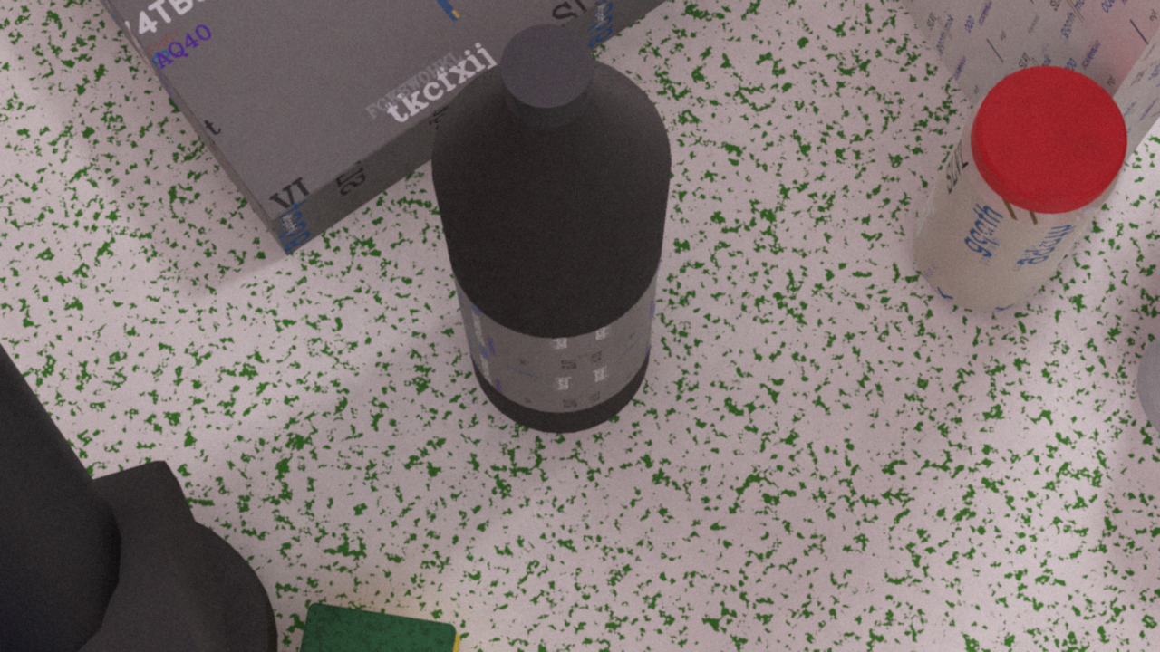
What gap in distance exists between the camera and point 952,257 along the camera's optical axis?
0.826 m

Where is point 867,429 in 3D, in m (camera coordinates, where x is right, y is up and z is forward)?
(0.139, -0.050, 0.855)

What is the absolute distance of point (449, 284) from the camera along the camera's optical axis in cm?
87.8

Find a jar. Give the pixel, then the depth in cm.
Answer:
(1019, 186), 73.8 cm

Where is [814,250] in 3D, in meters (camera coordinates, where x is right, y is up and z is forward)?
(0.117, 0.038, 0.883)

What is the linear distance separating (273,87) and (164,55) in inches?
2.23

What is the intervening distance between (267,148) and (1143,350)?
17.21 inches

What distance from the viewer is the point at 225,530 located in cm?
84.1

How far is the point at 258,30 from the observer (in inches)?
34.11

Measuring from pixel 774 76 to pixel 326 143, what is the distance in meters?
0.235

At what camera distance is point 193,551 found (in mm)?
719

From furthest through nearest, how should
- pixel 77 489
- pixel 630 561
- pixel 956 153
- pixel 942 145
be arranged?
pixel 942 145 → pixel 630 561 → pixel 956 153 → pixel 77 489

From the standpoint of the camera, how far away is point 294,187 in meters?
0.841

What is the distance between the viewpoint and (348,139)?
33.40 inches

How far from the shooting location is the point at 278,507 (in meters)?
0.844

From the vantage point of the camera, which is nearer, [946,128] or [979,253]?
[979,253]

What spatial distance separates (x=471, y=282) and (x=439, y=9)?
234mm

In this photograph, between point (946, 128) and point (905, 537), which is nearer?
point (905, 537)
